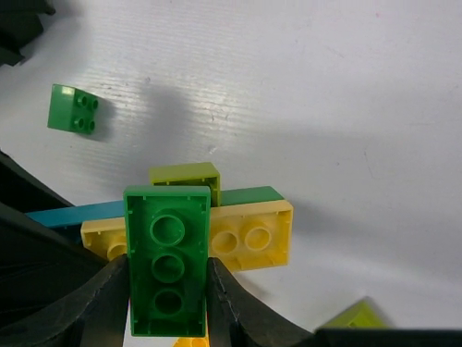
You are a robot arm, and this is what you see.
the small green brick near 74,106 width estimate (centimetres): 3.3
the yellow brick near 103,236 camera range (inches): 6.3
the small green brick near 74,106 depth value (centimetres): 26.0
